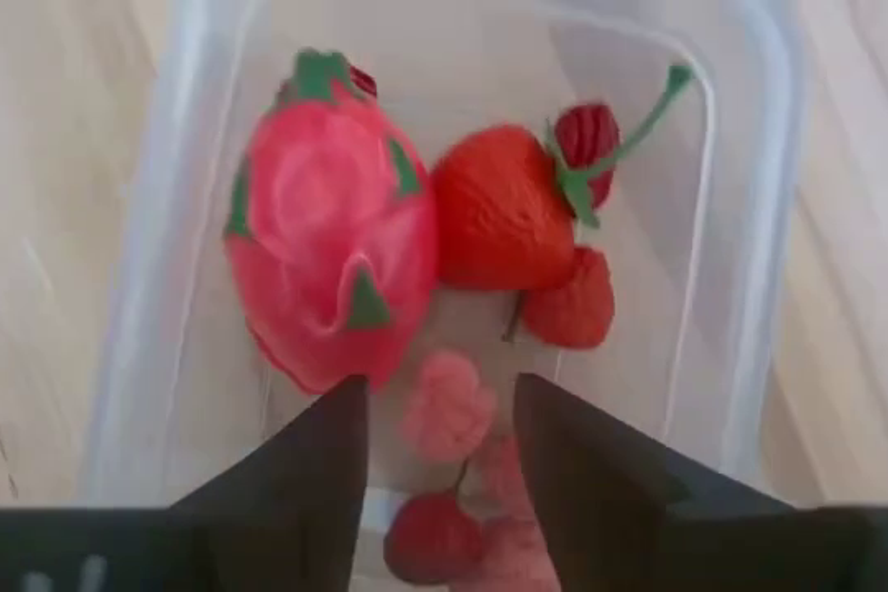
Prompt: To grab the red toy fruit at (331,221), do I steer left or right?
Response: left

